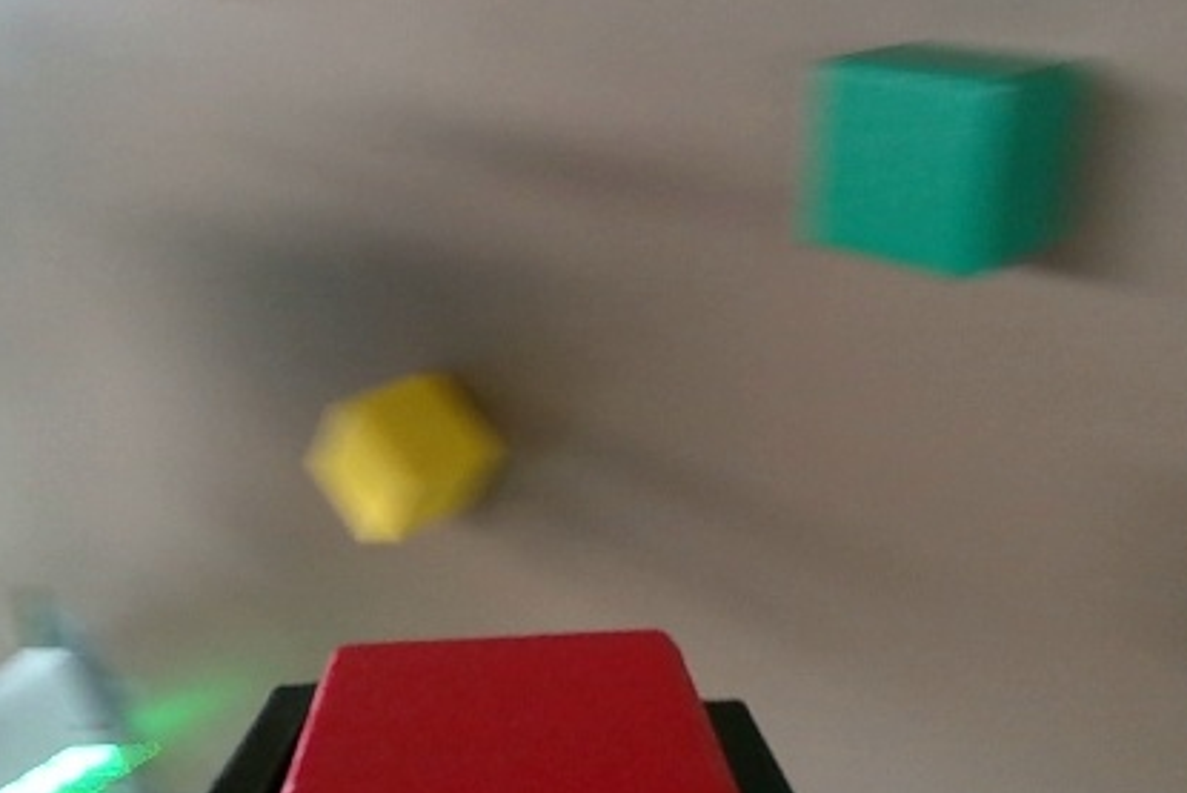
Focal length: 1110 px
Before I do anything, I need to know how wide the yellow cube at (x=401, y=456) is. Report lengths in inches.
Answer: I'd estimate 3.0 in.
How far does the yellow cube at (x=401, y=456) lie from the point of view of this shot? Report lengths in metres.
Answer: About 0.472 m from the camera.
